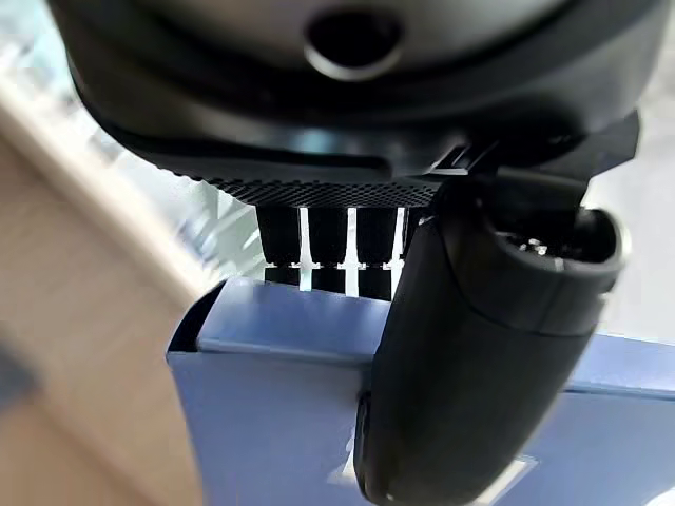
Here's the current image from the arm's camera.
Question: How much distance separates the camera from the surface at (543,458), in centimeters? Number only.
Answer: 13.6

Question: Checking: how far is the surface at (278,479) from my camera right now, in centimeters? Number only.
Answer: 13.7

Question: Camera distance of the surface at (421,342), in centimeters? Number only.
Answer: 7.2

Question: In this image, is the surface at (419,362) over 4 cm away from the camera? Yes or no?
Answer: yes

